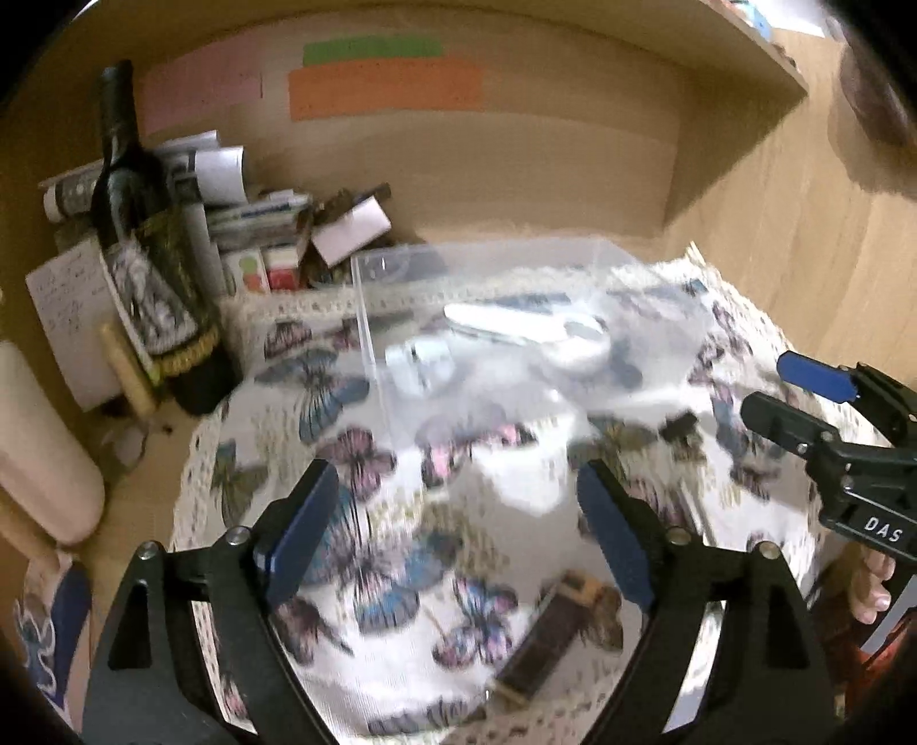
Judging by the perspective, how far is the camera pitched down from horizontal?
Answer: 42°
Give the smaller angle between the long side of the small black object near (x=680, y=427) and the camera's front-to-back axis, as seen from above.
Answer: 72°
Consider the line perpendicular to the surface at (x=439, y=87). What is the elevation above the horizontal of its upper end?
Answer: 1°
